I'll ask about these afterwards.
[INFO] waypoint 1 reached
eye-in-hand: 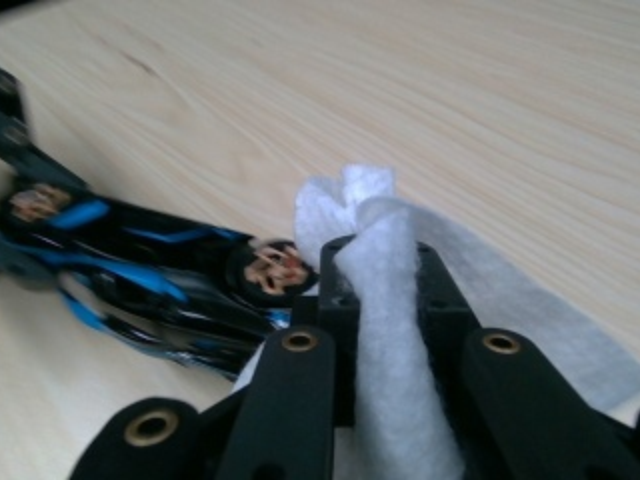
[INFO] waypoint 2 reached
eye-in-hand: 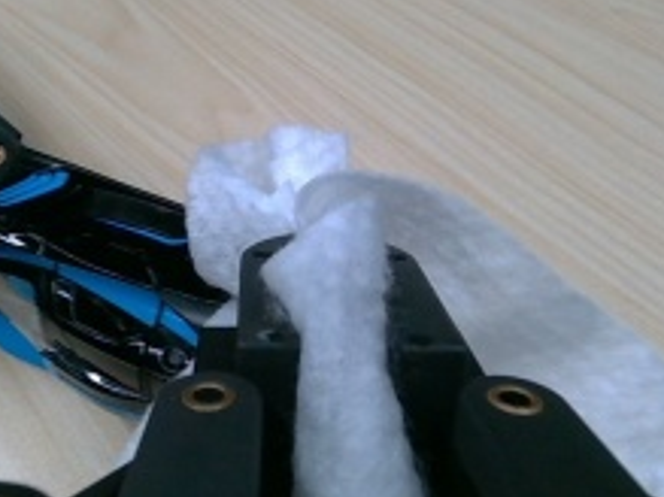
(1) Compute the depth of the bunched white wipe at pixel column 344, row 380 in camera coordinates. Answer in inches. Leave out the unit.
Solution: 3
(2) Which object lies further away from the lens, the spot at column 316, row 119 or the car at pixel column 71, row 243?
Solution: spot at column 316, row 119
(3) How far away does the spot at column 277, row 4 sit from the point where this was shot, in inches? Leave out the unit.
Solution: 12
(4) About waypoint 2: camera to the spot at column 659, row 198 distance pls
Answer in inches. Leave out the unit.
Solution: 9
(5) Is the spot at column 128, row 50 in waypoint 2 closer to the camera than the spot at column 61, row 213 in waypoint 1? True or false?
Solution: False.
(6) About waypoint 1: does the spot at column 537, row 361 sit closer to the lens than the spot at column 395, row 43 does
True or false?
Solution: True.
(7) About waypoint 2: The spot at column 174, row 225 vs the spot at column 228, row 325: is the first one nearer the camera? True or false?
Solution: False.
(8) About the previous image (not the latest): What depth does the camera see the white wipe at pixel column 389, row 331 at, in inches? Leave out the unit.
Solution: 3
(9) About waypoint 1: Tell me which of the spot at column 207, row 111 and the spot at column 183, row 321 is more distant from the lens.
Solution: spot at column 207, row 111
